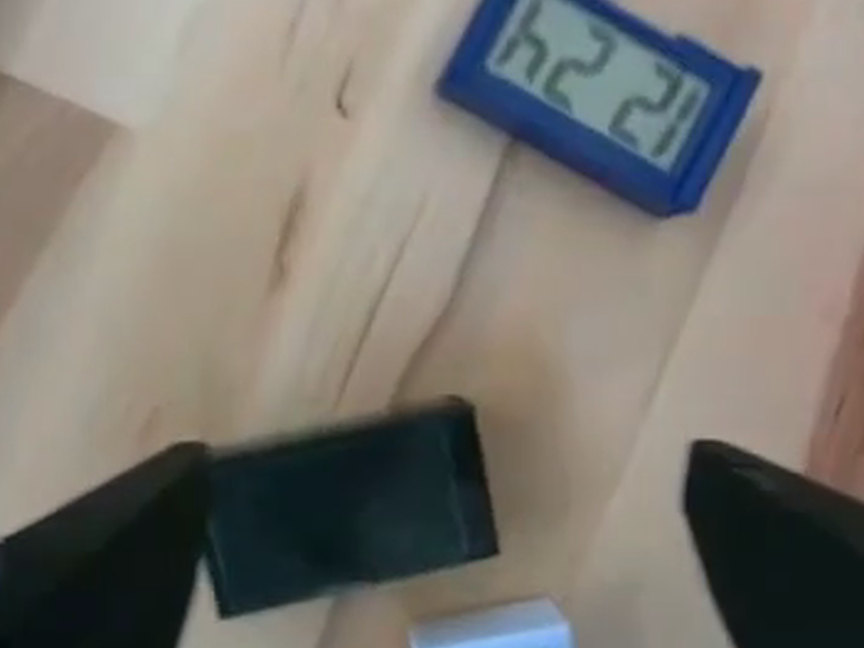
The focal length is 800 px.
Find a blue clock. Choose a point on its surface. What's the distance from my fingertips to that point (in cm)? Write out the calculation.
Where the fingertips would meet: pixel (452, 472), depth ~ 11.0 cm
Blue clock: pixel (604, 89), depth ~ 16.6 cm
Forward = object depth - fingertip depth = 16.6 - 11.0 = 5.6 cm
Right of the fingertips ~ 3.7 cm
Down from the fingertips ~ -7.0 cm
Total distance = sqrt(forward**2 + right**2 + down**2) = sqrt(5.6**2 + 3.7**2 + (-7.0)**2) = 9.7 cm
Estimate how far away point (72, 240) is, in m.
0.170
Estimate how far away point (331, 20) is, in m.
0.172
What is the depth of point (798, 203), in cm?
18.5
